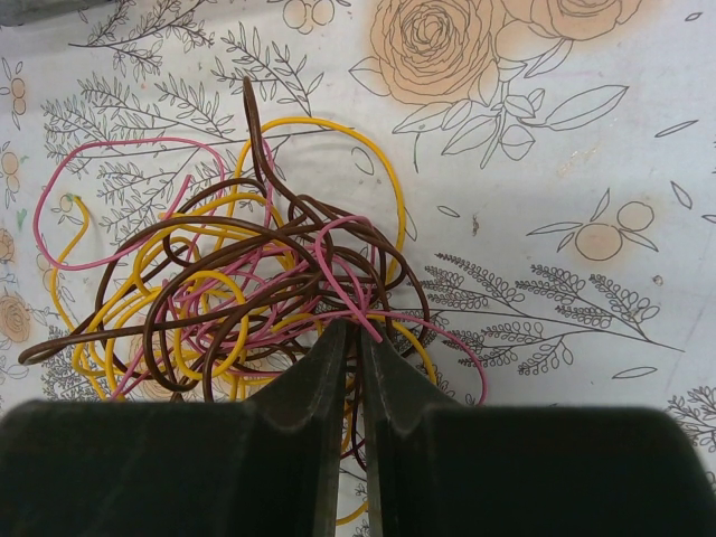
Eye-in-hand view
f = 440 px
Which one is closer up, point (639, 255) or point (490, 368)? Point (639, 255).
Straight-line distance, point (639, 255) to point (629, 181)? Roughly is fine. 0.02 meters.
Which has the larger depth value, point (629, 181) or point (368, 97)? Point (368, 97).
